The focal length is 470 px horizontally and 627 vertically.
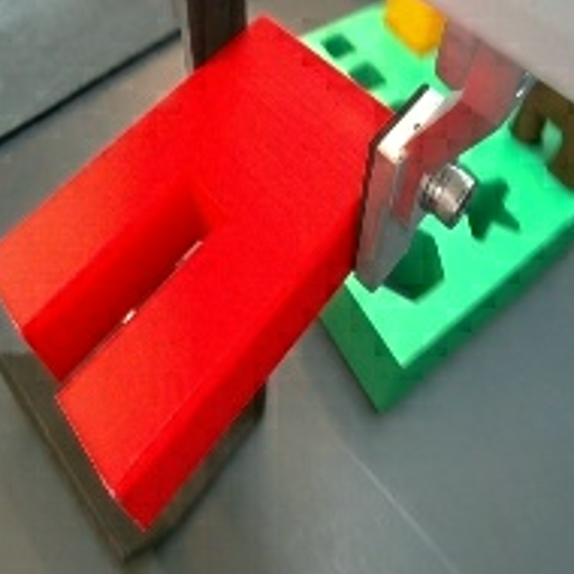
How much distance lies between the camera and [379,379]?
29.9 centimetres

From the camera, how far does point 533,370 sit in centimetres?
34.1

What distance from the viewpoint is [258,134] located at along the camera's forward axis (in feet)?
0.462

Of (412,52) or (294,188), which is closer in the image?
(294,188)

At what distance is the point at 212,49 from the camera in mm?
157

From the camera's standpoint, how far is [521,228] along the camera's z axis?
1.087 feet

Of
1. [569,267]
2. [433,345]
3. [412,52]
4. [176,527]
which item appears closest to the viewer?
[176,527]

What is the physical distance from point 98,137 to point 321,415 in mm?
265

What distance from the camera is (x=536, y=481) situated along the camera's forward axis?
30.4 cm

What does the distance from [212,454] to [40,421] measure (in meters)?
0.097

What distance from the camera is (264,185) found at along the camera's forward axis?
0.437ft

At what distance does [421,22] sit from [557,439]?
0.267 metres

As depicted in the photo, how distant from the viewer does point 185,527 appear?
271mm

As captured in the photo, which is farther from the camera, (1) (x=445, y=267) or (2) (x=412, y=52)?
(2) (x=412, y=52)

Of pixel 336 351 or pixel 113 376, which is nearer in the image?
pixel 113 376

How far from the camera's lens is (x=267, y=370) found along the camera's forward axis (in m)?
0.132

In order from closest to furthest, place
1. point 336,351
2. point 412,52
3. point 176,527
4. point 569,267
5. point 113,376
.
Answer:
1. point 113,376
2. point 176,527
3. point 336,351
4. point 569,267
5. point 412,52

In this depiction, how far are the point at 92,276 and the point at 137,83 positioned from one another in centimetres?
35.8

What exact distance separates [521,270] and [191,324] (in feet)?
0.925

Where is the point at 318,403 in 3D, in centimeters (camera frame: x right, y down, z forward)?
(2.1, 5.7, 31.4)

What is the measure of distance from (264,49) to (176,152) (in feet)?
0.137

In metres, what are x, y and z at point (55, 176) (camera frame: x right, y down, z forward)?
(-0.192, -0.069, 0.380)

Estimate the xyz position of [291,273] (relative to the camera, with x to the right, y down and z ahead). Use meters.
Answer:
(0.001, -0.003, 0.122)
